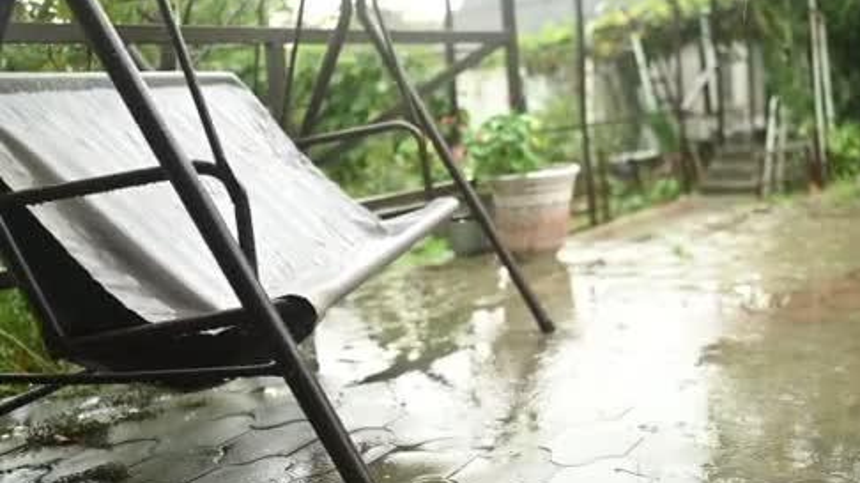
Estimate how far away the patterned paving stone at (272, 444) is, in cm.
230.7
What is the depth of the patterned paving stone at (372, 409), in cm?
254.3
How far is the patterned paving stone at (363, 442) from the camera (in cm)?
219.5
